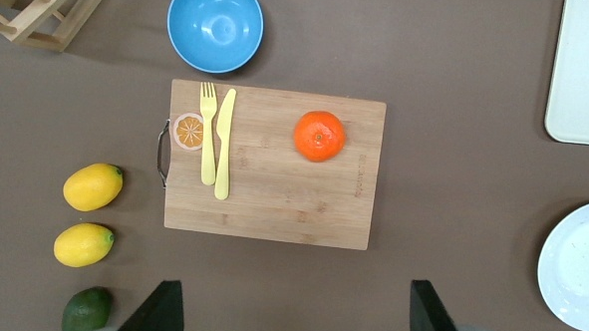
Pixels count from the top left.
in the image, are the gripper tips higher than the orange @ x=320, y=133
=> No
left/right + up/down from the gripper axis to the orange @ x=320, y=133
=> Right by 0.7 centimetres / up by 4.3 centimetres
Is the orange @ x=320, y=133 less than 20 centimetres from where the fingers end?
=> No
